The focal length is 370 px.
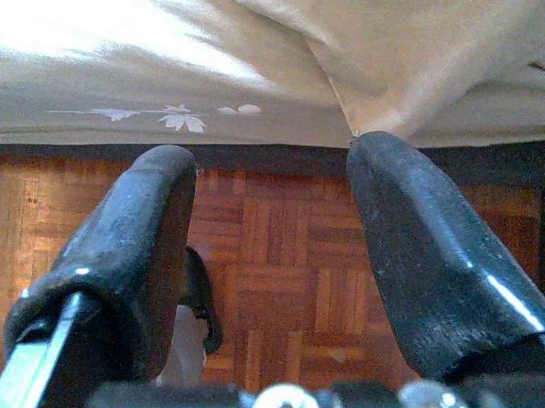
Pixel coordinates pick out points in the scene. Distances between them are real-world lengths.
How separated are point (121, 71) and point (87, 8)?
47mm

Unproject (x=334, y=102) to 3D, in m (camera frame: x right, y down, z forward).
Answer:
(0.049, -0.080, 0.286)

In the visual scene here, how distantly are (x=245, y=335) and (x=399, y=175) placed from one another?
2.284 ft

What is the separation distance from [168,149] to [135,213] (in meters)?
0.028

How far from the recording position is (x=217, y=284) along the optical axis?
0.702 meters

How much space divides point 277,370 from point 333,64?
0.634 m

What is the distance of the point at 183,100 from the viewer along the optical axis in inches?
12.22

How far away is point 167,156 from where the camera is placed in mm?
81

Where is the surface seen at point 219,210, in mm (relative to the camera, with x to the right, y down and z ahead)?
(-100, 13, 689)

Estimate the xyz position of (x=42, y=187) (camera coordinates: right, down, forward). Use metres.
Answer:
(-0.421, -0.029, 0.658)

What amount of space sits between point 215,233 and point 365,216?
2.030ft

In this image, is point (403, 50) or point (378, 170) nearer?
point (378, 170)

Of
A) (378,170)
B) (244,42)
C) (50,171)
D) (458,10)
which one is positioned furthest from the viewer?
(50,171)

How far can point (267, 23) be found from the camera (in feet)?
0.812

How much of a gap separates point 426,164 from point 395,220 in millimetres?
13

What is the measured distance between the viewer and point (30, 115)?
34.3 cm

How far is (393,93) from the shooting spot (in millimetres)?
256

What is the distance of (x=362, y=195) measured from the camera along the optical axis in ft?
0.298

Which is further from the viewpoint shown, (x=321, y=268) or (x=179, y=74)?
(x=321, y=268)

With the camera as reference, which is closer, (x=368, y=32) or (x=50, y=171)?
(x=368, y=32)

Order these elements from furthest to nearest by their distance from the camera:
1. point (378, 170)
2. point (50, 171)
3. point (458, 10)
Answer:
point (50, 171), point (458, 10), point (378, 170)

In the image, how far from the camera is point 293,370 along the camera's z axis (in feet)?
2.387

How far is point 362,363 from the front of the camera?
0.737 meters
